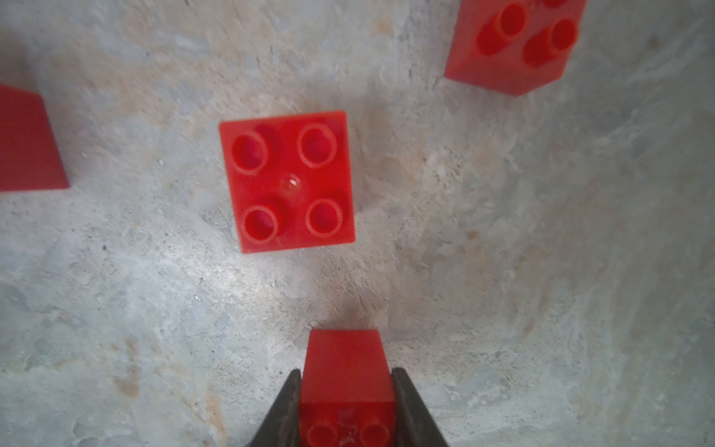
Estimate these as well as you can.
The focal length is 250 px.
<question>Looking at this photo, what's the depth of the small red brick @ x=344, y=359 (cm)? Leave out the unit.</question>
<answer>9.6</answer>
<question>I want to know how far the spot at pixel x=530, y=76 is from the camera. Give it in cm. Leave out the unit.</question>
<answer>8.2</answer>
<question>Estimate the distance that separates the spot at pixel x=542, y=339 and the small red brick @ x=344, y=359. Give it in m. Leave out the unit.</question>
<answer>0.102</answer>
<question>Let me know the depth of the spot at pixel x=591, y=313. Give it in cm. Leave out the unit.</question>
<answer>12.2</answer>
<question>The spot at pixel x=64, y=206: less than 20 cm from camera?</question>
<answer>yes</answer>
